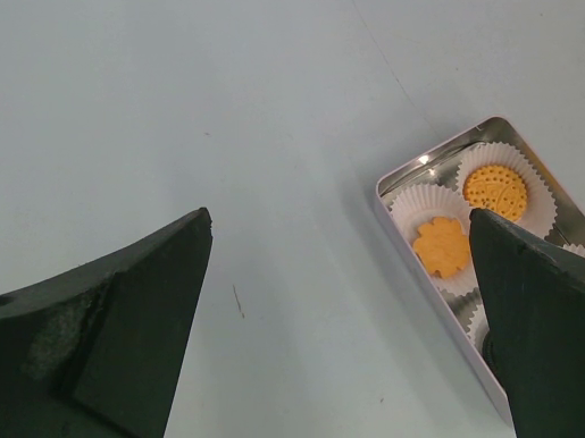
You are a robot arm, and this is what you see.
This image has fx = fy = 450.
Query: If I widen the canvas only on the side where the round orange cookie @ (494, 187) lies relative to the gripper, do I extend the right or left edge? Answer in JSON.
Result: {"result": "right"}
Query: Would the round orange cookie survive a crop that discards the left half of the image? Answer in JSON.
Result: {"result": "yes"}
